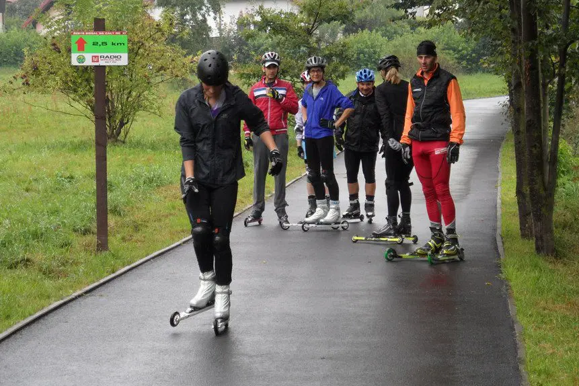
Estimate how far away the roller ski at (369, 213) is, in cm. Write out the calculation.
Edge pixels: (369, 200), (370, 223)
Physical size ≈ 29.9 cm
Size in pixels = sqrt((370 - 369)^2 + (223 - 200)^2) = 23 px
Focal length ≈ 980 px
Distance from the camera = focal length * physical size / size in pixels = 980 * 29.9 / 23 = 1274.0 cm
